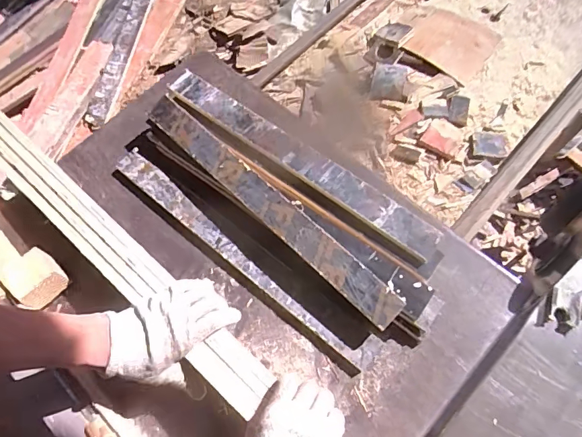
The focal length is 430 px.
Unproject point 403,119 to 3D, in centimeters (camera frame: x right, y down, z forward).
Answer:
(21.9, -19.3, 83.9)

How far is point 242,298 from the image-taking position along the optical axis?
65.6 centimetres

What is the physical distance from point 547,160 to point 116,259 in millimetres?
1081

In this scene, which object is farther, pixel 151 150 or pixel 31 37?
pixel 31 37

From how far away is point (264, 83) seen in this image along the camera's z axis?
902mm

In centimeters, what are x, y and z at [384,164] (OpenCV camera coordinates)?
(17.3, -10.0, 79.8)

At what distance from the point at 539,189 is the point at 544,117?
0.473m

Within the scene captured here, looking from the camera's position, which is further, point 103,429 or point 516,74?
point 516,74

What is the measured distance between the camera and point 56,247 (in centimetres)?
73.5

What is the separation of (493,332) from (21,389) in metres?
1.557

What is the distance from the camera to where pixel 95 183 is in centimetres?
77.5

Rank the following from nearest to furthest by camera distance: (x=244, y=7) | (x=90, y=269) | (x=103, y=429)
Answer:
(x=103, y=429)
(x=90, y=269)
(x=244, y=7)

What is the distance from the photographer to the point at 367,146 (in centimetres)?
81.3

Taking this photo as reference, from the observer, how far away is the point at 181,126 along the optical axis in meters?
0.742

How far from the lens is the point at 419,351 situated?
1.950ft

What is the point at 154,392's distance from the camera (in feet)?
1.977

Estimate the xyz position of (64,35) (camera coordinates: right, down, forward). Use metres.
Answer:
(-1.043, -0.842, 1.982)

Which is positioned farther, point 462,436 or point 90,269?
point 90,269

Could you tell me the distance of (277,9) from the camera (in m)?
1.849

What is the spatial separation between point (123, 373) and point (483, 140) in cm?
70.1

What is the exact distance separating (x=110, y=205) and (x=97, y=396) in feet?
1.068

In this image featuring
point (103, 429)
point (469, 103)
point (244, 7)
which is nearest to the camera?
point (103, 429)

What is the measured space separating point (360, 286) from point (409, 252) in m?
0.086
